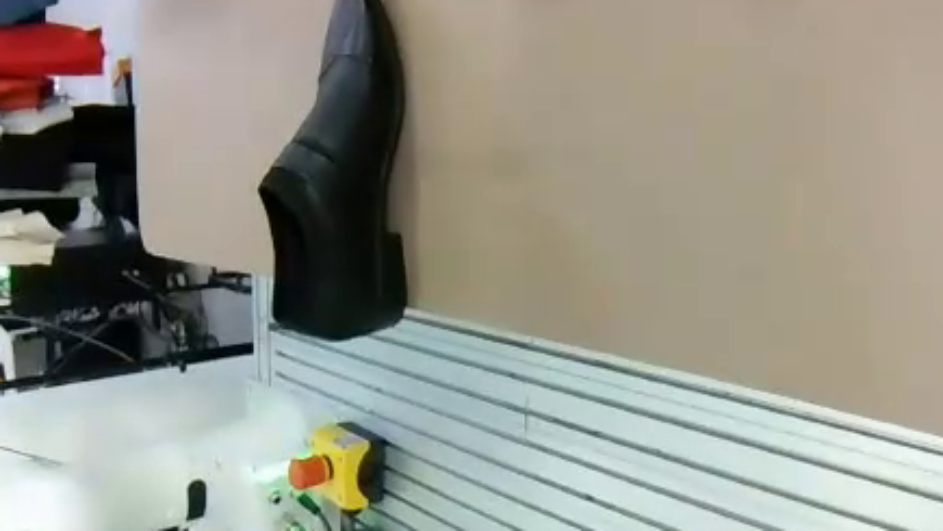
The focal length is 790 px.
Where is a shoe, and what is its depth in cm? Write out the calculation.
Location: (341, 267)
Edges: (278, 161), (393, 159)
Span in pixels = √((393 − 278)² + (161 − 159)²) = 115 px
Actual span ≈ 8.4 cm
Depth = focal length × actual span ÷ span in pixels = 790 × 8.4 ÷ 115 = 57.7 cm
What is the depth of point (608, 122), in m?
0.436
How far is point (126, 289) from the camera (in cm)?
289.1
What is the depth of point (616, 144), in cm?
43.3
